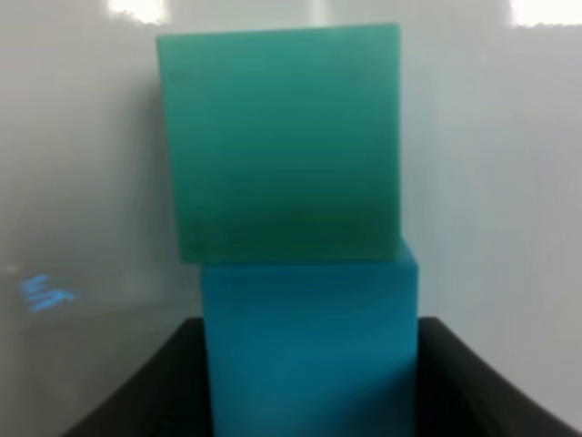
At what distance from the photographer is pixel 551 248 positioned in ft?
0.46

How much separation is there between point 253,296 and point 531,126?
8.1cm

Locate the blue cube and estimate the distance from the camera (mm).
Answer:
[309, 346], 104 mm

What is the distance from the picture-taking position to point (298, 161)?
0.337 ft

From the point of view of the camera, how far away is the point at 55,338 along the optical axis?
5.42 inches

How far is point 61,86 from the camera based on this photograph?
0.417 ft

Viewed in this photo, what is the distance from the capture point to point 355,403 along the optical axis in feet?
0.35

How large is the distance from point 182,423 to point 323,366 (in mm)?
28

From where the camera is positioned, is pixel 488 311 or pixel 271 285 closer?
pixel 271 285

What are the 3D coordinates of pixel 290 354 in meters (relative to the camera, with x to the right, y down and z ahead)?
(0.000, 0.025, 0.105)

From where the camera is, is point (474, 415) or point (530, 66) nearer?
point (474, 415)

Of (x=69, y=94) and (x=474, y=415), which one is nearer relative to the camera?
(x=474, y=415)

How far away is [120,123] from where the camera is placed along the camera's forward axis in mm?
129

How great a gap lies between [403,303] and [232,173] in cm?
4.0

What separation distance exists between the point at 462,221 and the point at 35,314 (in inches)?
4.21

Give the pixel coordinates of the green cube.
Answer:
(282, 137)

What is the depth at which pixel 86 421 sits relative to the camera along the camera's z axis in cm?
8.0

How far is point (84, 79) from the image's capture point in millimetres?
127

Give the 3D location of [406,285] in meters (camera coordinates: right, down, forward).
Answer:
(0.021, 0.012, 0.103)
